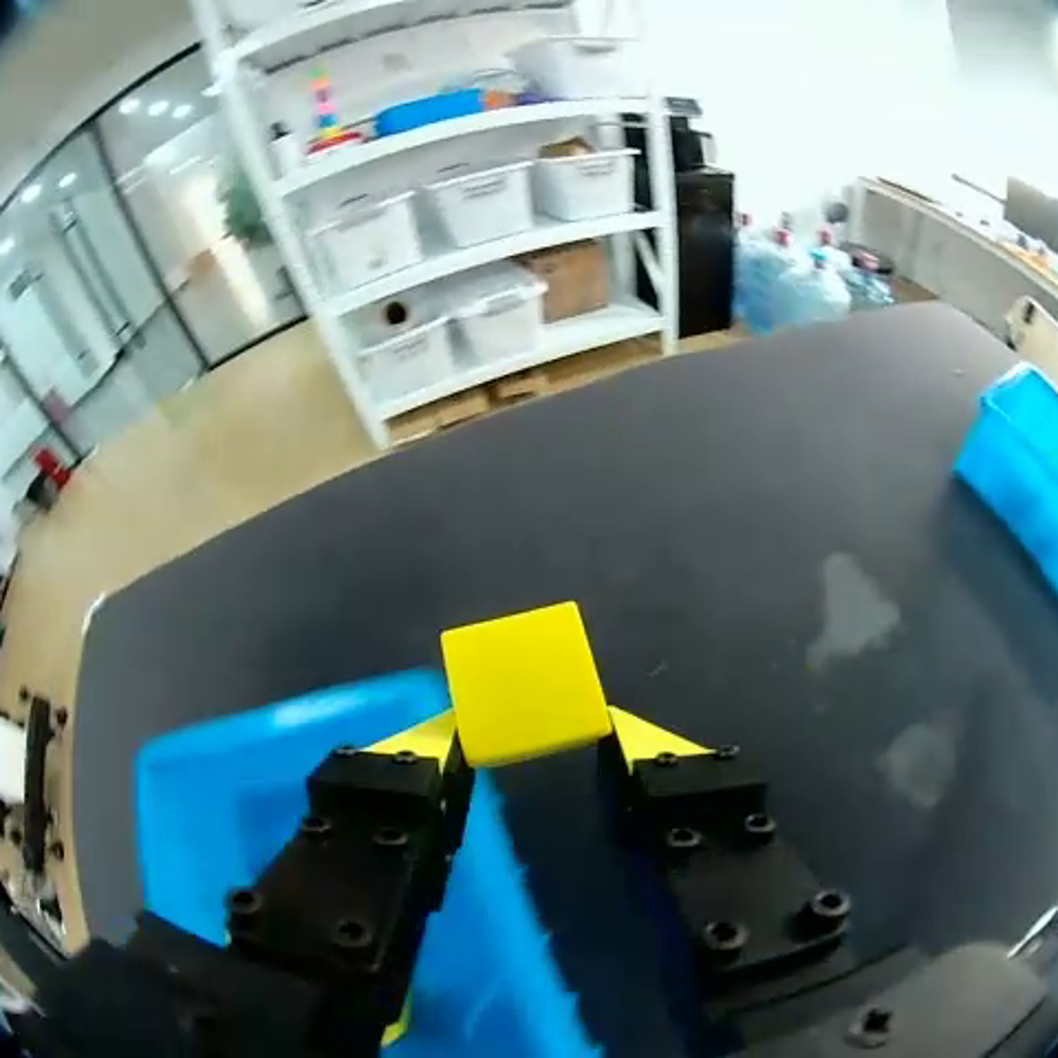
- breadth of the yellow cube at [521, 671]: 1.2 inches
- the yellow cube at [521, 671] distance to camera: 3.9 inches
